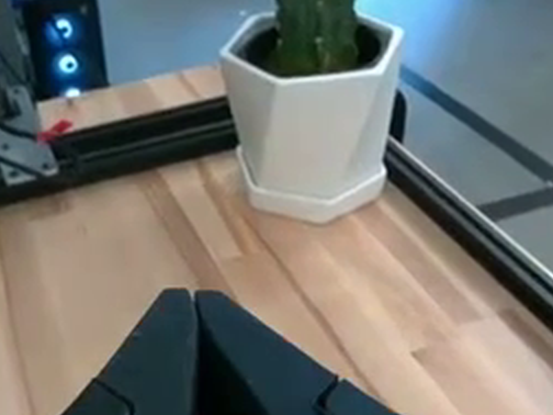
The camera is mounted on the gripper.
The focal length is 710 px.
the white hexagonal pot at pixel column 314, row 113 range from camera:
0.547m
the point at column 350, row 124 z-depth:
0.563m
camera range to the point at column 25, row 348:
0.494m
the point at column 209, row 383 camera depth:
0.087m
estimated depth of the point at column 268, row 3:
3.232m
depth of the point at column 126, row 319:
0.520m
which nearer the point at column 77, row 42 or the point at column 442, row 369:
The point at column 442, row 369
